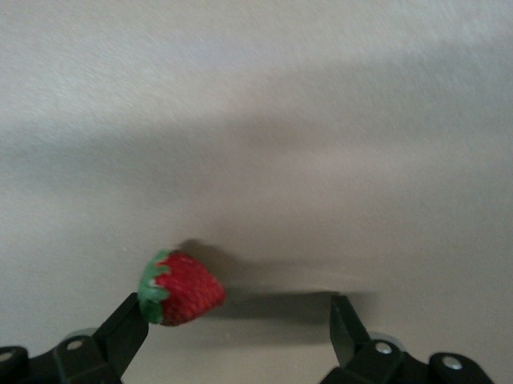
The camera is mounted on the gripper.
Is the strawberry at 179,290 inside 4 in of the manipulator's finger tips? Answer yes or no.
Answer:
Yes.
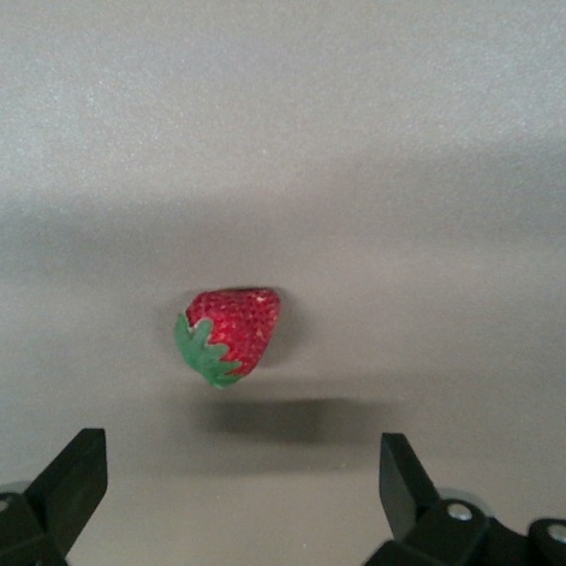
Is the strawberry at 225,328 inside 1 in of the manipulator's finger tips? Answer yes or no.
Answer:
No.
